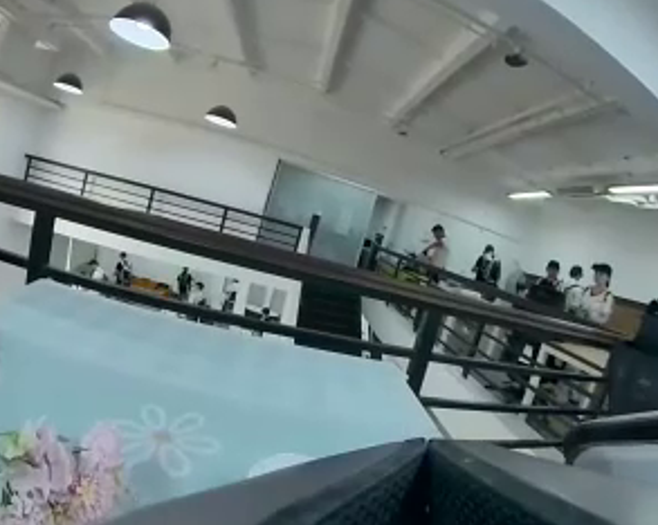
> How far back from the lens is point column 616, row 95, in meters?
Close to 1.221m.
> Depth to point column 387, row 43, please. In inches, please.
The depth is 164.5in.
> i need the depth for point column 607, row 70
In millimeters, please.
It's roughly 1114mm from the lens.
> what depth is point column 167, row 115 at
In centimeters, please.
Maybe 578.4cm.
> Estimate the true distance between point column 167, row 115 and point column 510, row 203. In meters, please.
Straight line: 6.290m.
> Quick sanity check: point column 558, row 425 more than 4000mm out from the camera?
nope
